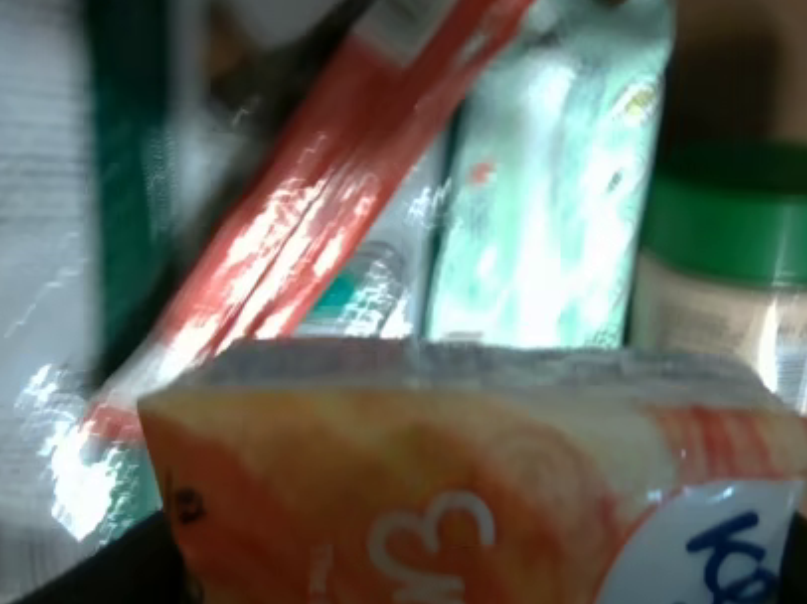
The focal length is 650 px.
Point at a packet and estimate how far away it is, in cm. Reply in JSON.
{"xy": [410, 483], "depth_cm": 6.3}
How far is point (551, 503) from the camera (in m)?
0.062
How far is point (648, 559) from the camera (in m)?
0.063
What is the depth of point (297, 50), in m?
0.141
